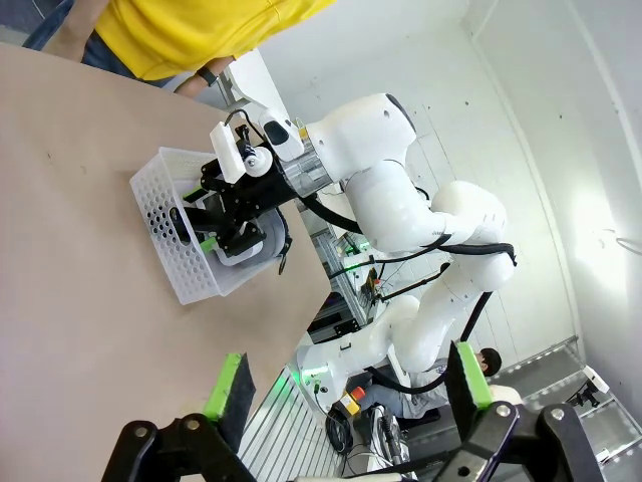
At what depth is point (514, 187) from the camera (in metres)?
3.148

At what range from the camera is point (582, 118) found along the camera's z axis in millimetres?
2009

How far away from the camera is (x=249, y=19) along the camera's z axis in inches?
24.13

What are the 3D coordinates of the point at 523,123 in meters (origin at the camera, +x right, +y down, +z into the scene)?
(1.877, -1.145, 2.886)

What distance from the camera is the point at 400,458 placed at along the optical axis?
3.756ft

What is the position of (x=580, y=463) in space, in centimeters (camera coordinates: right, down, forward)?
(6.4, 5.3, 6.1)

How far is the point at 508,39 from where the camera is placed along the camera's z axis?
2.380 m

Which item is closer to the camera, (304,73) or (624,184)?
(624,184)

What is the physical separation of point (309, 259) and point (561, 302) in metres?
3.383

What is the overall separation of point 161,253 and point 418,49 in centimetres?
347.1

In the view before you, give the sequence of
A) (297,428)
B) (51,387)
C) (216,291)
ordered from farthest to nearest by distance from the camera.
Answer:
(297,428) > (216,291) > (51,387)

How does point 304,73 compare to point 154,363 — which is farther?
point 304,73

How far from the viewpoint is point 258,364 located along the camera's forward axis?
0.596 m

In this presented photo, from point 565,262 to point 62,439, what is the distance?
396.8 centimetres

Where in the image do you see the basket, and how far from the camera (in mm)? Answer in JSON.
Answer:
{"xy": [172, 242], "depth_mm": 459}

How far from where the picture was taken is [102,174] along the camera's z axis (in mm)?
415

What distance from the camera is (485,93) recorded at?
3042 millimetres

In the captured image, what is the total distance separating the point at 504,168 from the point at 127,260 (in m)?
3.468
